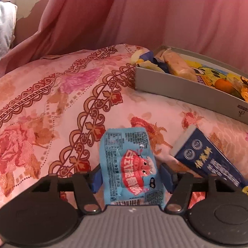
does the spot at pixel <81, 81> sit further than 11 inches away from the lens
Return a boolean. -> false
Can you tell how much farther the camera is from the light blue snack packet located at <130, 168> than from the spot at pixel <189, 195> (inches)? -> 2.6 inches
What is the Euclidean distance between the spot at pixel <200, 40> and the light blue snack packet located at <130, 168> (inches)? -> 20.0 inches
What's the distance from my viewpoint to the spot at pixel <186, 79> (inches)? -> 6.6 inches
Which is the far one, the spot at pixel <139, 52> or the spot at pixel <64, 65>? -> the spot at pixel <64, 65>
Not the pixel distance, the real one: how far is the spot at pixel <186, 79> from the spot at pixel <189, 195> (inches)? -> 5.8 inches
